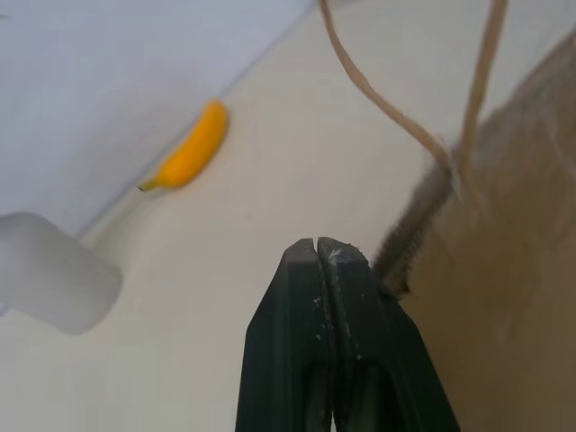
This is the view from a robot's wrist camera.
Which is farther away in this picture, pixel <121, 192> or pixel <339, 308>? pixel <121, 192>
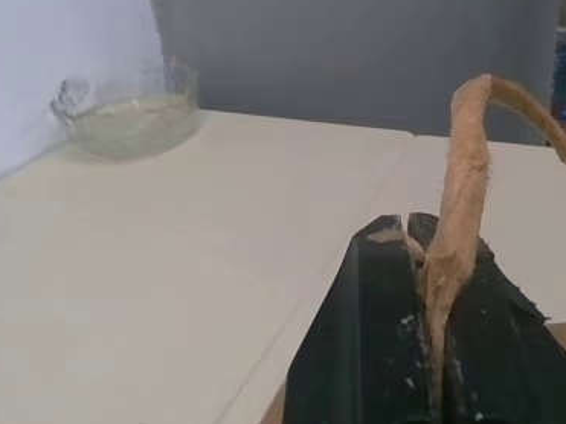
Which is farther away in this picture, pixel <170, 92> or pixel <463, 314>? pixel <170, 92>
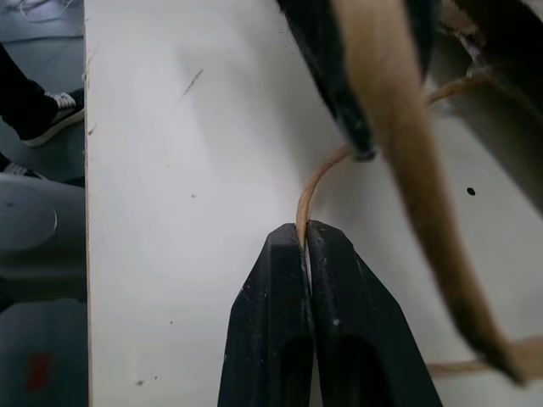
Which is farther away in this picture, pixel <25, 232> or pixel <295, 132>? pixel <25, 232>
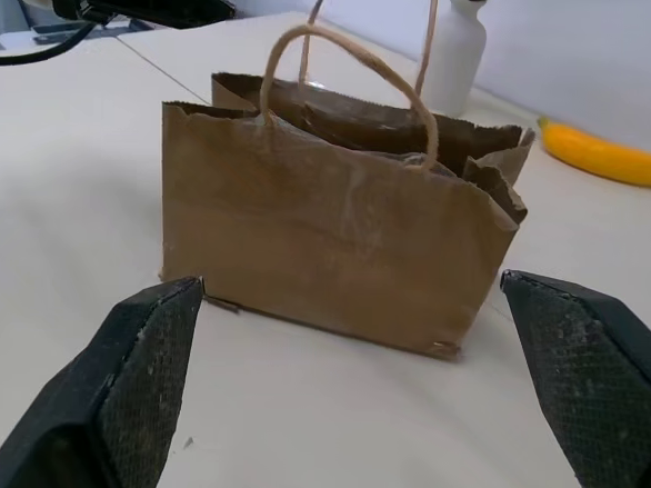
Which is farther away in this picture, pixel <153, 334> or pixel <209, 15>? pixel <209, 15>
